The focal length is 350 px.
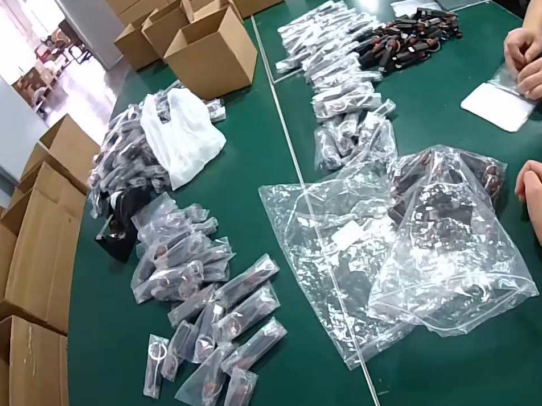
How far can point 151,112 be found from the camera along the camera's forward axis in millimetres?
693

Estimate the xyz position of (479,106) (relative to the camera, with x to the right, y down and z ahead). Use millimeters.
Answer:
(334, -162, 481)

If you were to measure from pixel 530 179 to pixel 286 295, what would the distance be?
1.149ft

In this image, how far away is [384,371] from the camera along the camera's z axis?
353mm

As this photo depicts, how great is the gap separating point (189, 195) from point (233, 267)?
21.4 centimetres

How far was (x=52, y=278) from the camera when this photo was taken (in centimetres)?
126.8

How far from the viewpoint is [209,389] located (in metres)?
0.418

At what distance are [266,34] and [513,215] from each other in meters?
0.890

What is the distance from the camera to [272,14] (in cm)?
108.0

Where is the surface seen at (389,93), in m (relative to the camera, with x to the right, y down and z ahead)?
(0.213, -0.205, 0.597)

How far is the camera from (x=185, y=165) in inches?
26.73

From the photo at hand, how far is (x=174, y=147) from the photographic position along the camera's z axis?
698mm

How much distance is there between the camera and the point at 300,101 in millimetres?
686

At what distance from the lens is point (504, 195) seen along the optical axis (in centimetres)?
39.4

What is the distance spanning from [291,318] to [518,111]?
1.553 feet

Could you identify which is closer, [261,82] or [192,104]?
[192,104]

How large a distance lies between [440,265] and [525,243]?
114 millimetres

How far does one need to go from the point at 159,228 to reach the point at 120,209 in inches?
5.25

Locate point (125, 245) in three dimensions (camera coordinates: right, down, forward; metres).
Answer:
(-0.298, 0.082, 0.663)
